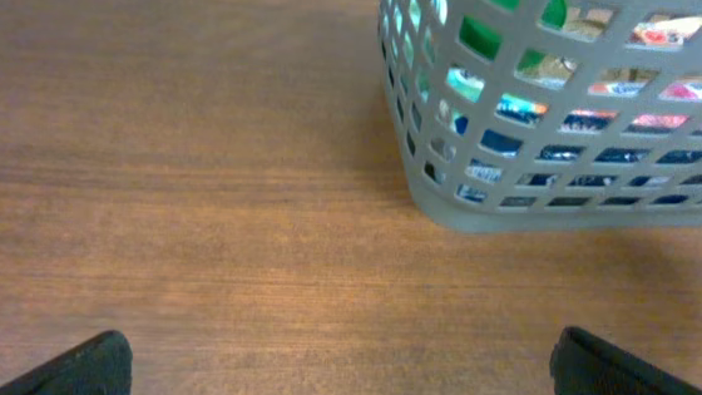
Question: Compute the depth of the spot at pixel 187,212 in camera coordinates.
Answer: 26.7 cm

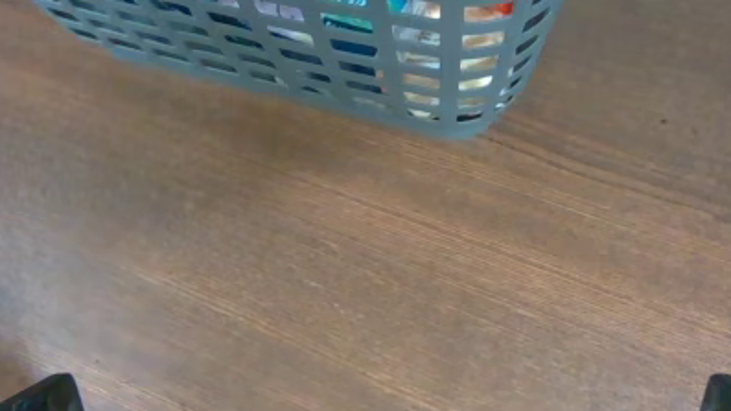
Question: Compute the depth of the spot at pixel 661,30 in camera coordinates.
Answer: 43.2 cm

